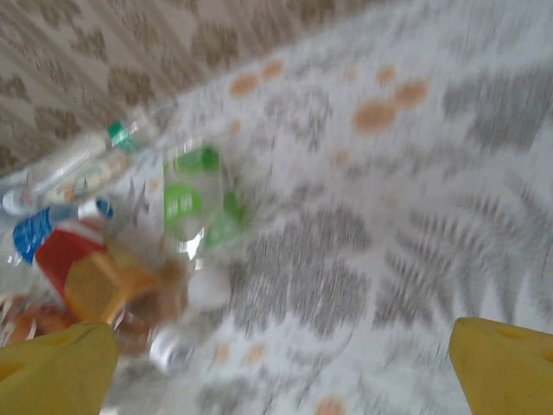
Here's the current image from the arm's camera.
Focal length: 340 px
Query: how far is the green-labelled bottle near (195, 202) away from the gripper tips
In metres, please.
Result: approximately 0.197 meters
Query: Should you shift left or right to be lined up with the red-labelled bottle near (70, 258)?
Result: left
Query: how far away is the red-labelled bottle near (70, 258) from the camera in this shot
In metres, please.
Result: approximately 0.286 meters
